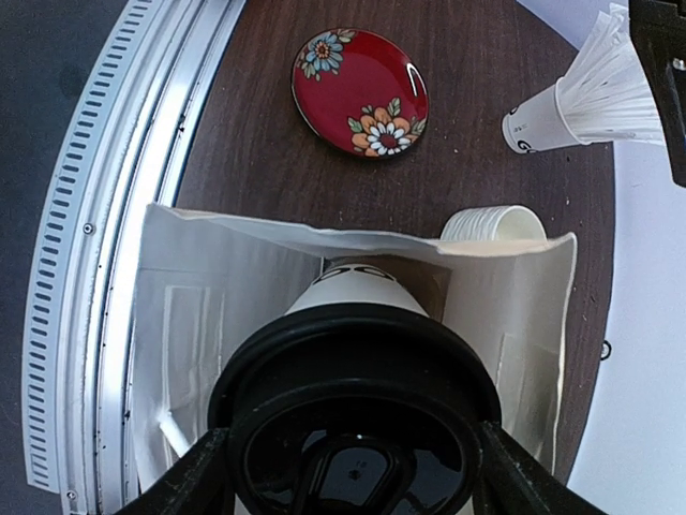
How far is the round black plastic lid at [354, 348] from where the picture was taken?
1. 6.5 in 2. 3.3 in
2

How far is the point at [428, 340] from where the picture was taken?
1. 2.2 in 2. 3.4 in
2

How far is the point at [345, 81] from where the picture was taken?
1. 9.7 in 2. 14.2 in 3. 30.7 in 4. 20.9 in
2

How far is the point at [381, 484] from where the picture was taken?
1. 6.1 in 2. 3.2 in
2

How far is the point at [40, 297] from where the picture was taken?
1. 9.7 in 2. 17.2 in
1

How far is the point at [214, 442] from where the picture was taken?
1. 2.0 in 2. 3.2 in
2

